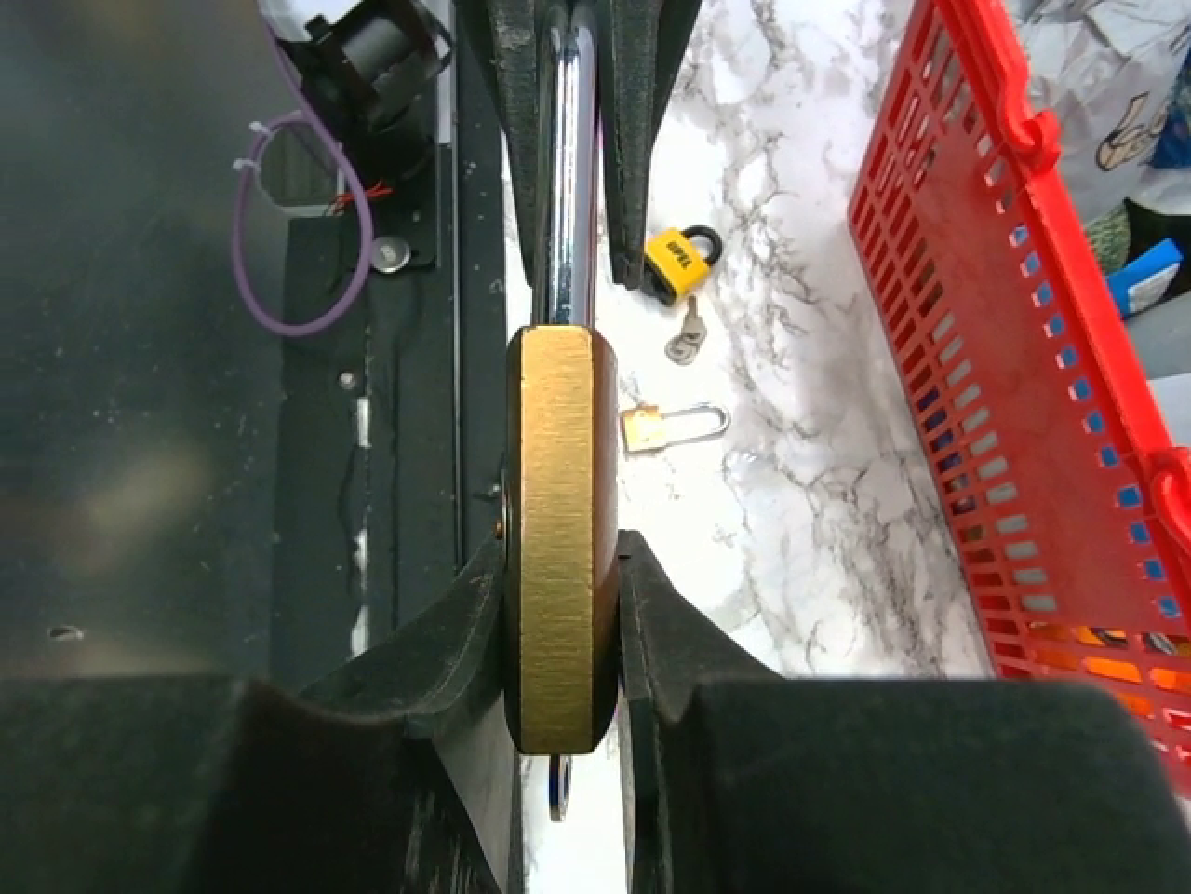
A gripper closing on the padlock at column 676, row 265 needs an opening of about 46 millimetres.
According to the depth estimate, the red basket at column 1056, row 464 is 348 millimetres from the camera.
